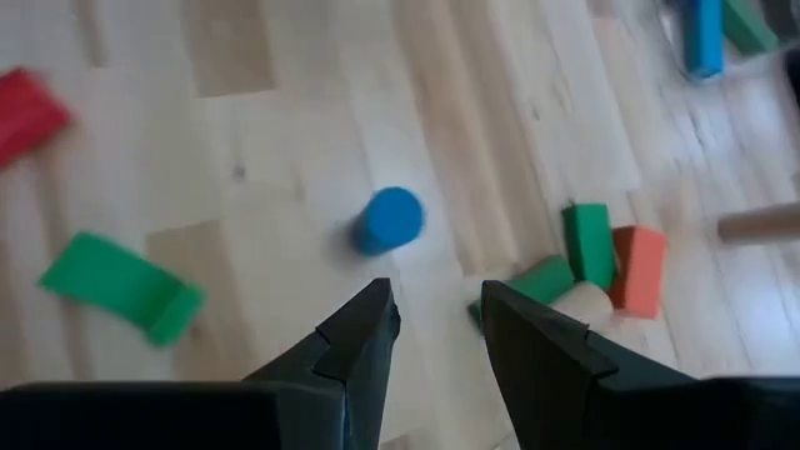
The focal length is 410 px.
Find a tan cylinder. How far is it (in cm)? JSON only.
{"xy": [584, 304], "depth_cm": 26.3}
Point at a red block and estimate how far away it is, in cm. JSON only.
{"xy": [640, 243], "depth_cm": 28.1}
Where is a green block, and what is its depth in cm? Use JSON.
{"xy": [588, 224], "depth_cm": 28.8}
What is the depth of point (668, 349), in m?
0.310
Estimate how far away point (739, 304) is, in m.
0.338
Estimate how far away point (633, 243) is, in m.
0.280
